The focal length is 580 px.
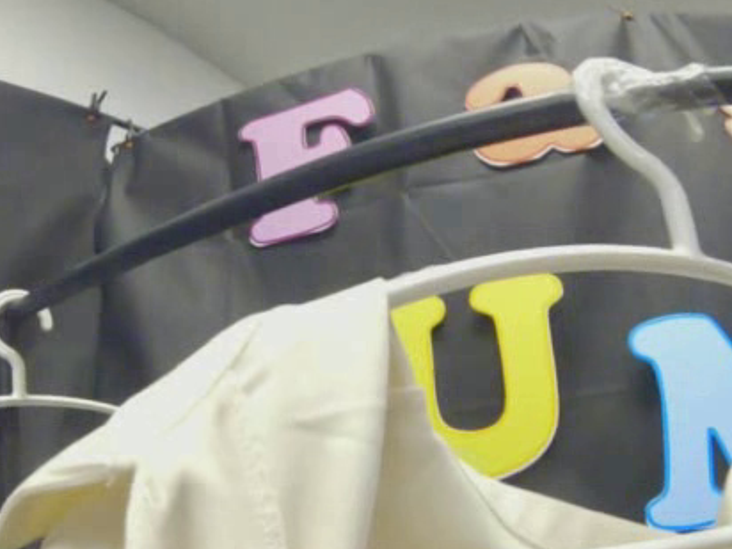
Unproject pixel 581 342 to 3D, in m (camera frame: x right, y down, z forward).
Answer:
(0.304, 0.090, 0.754)

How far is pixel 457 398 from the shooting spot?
77.8 cm

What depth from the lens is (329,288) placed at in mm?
930

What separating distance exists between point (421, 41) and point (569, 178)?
0.463m

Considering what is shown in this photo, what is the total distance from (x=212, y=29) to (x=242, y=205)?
2.417 metres

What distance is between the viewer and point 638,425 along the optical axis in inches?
27.17

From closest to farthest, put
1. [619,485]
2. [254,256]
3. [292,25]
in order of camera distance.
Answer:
[619,485] < [254,256] < [292,25]

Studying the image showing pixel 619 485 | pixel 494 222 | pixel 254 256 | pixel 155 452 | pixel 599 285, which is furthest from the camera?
pixel 254 256

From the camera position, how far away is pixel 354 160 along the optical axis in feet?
0.857

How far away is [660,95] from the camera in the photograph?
0.204 metres

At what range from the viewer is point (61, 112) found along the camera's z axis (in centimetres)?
118.5

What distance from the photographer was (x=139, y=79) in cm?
189.4

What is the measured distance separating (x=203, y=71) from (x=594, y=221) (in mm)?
2077

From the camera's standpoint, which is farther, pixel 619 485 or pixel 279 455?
pixel 619 485

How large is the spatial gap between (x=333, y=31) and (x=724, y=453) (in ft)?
7.918

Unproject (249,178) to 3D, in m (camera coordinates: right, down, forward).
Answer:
(-0.213, -0.216, 1.070)

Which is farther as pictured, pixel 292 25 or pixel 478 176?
pixel 292 25

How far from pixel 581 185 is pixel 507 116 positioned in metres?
0.687

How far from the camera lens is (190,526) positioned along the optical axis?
0.094 metres

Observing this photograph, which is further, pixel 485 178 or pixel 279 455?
pixel 485 178

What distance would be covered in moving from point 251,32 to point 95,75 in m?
0.916

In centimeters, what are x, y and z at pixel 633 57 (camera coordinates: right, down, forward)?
(50.0, -48.8, 89.9)

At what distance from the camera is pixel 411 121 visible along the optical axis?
3.282 ft
